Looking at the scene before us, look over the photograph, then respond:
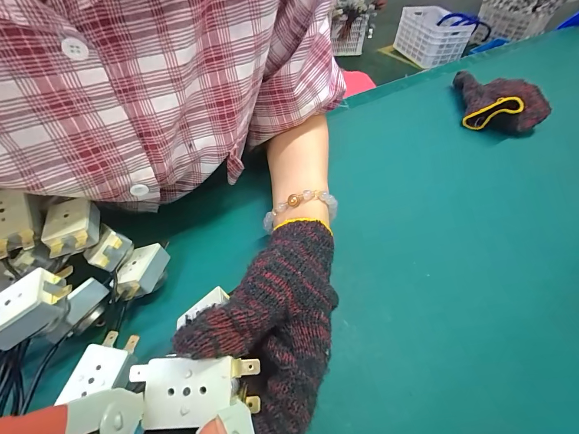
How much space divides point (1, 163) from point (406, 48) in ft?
8.874

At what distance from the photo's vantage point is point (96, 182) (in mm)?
189

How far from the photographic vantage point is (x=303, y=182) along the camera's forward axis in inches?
10.05

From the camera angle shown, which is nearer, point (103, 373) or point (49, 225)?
point (103, 373)

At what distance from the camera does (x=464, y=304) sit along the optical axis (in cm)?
65.9

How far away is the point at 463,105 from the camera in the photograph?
438mm

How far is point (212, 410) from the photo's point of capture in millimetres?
124

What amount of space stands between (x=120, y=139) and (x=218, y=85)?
77 millimetres

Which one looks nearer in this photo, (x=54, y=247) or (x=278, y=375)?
(x=278, y=375)

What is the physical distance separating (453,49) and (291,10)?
2.435m

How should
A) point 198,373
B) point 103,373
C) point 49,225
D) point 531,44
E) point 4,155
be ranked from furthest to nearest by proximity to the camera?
point 531,44 → point 49,225 → point 103,373 → point 4,155 → point 198,373

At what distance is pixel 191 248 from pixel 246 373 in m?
0.156

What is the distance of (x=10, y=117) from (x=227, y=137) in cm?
12.5

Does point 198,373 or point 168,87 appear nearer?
point 198,373

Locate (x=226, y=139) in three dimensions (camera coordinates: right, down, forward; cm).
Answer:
(-5.0, -6.2, 23.0)

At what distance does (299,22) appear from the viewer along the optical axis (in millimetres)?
245

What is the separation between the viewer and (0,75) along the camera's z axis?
0.496 ft

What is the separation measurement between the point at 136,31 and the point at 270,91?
0.356 feet

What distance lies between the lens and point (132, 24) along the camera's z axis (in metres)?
0.174

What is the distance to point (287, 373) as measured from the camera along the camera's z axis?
0.468ft

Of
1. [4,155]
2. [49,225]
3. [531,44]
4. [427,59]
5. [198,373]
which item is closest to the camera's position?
[198,373]

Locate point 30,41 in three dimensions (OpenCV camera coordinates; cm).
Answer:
(-13.9, -9.4, 15.5)

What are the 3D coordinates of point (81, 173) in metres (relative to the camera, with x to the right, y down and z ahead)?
(-0.129, -0.027, 0.181)
